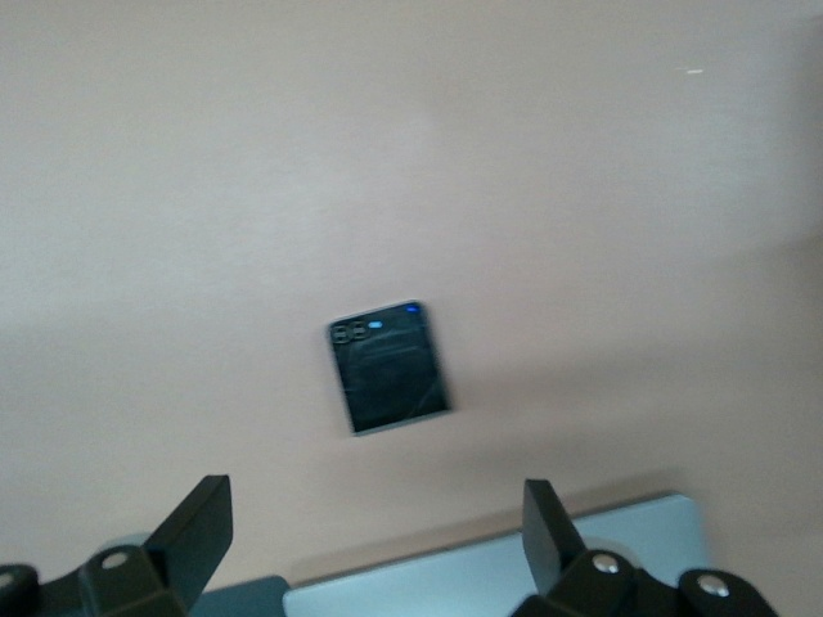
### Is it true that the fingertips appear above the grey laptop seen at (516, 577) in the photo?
yes

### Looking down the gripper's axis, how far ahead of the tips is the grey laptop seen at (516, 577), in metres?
0.17 m

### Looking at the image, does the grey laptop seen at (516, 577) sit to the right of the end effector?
yes

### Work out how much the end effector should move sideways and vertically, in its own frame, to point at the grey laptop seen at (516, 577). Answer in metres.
right by 0.08 m, then down by 0.15 m

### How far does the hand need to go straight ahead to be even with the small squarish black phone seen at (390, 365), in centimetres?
19 cm

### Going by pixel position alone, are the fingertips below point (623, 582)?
no

